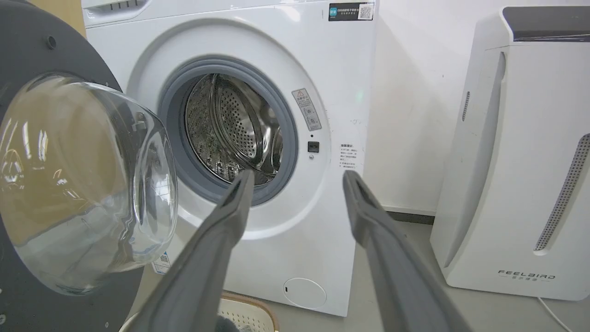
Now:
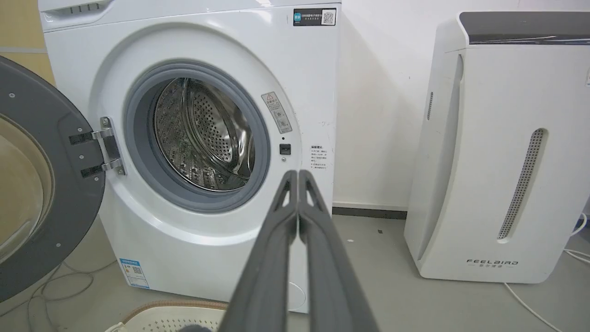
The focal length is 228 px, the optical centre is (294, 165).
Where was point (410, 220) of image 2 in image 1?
[437, 226]
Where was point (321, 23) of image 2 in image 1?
[358, 18]
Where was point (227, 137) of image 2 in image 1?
[251, 133]
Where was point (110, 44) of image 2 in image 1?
[147, 40]
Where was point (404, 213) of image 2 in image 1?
[432, 218]
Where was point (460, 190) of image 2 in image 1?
[496, 196]
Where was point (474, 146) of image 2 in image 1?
[514, 150]
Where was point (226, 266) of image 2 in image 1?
[249, 261]
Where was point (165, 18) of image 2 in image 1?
[200, 14]
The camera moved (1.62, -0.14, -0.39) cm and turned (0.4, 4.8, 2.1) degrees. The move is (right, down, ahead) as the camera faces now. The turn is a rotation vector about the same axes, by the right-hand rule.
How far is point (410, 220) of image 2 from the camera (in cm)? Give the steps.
Same point in image 1: (437, 226)
Lens distortion: small
With the camera's turn undone = (437, 226) rotated by (-0.4, -4.8, -2.1) degrees = (414, 220)
Parallax in x = 414 − 410 = 4 px, too small to triangulate
Estimated depth ≈ 81.9 cm
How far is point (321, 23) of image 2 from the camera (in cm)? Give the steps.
Same point in image 1: (358, 18)
Lens distortion: small
With the camera's turn undone = (358, 18) rotated by (-0.4, -4.8, -2.1) degrees = (332, 21)
Parallax in x = 332 − 321 = 11 px
Pixels from centre = 332 − 294 = 38 px
Depth = (focal length × move right − pixels from centre × move ahead) ÷ parallax = (228 × 1.62 − 38 × (-0.39)) ÷ 11 = (369.36 − (-14.82)) ÷ 11 = 384.18 ÷ 11 = 34.9 cm
